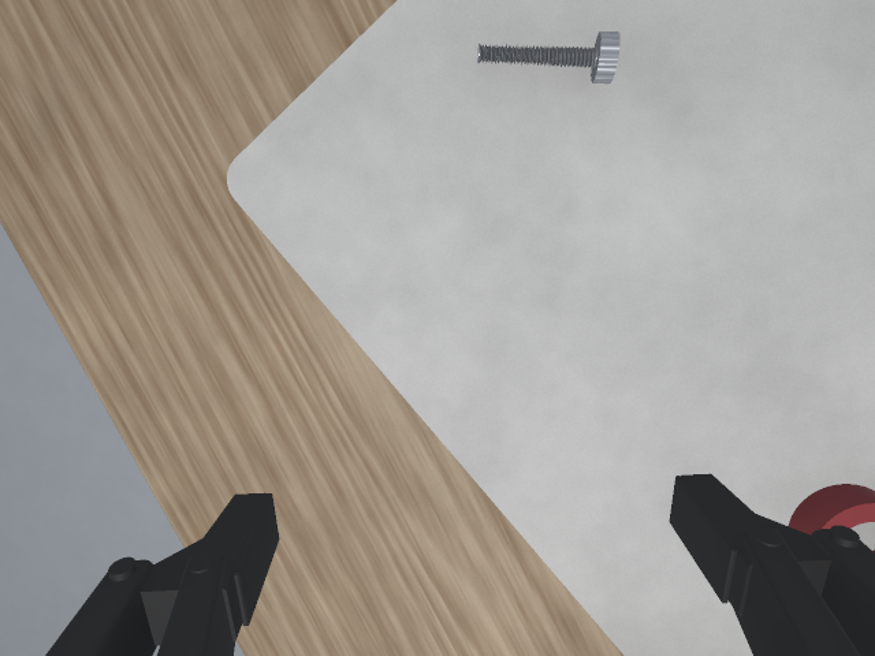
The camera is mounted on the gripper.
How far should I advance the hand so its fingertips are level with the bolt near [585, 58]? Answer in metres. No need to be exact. ~0.13 metres
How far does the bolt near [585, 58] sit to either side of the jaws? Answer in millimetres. Right by 56 millimetres
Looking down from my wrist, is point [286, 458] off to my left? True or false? True
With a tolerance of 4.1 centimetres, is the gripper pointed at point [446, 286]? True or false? True
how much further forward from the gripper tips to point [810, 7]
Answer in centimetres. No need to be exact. ~14 centimetres
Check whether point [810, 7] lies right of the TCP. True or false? True
